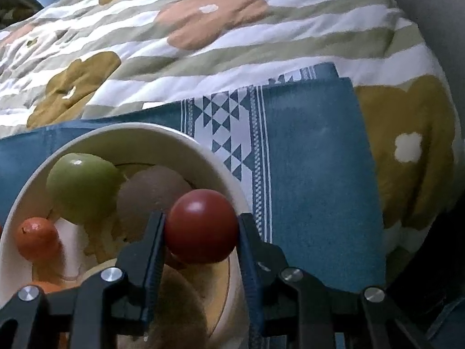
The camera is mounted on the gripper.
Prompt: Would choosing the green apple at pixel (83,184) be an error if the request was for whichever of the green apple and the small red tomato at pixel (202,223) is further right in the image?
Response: yes

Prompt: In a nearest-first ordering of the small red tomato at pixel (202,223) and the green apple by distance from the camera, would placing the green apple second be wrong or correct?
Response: correct

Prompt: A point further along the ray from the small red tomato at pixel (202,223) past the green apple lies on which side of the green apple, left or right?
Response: left

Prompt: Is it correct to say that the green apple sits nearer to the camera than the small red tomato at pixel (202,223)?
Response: no

